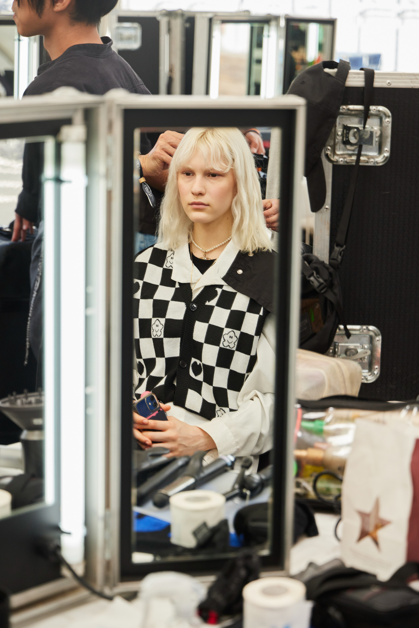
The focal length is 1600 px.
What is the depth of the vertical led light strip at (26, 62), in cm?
784.4
